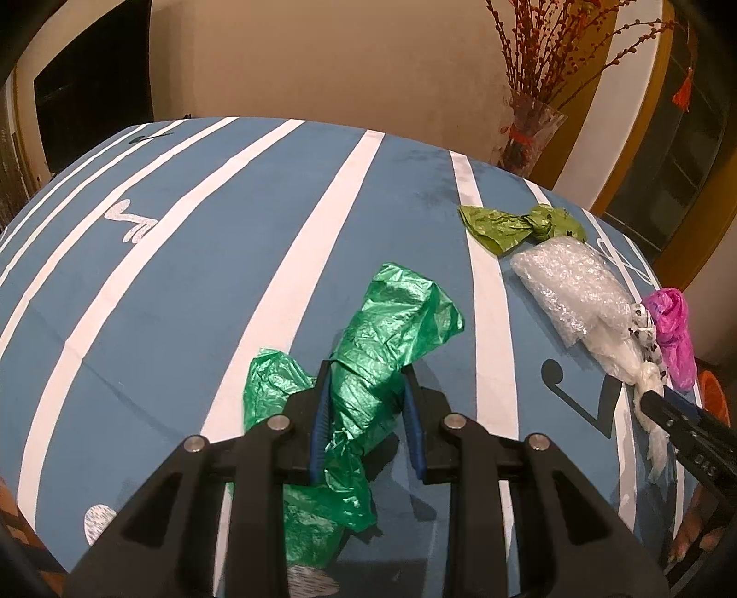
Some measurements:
real distance pixel (340, 97) to pixel (599, 288) (cm) = 83
the crumpled green plastic bag at (392, 331) observed depth (cm) = 11
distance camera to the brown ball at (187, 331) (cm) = brown ball not found
depth at pixel (529, 368) (cm) = 16
the blue striped tablecloth at (184, 276) depth value (cm) = 16
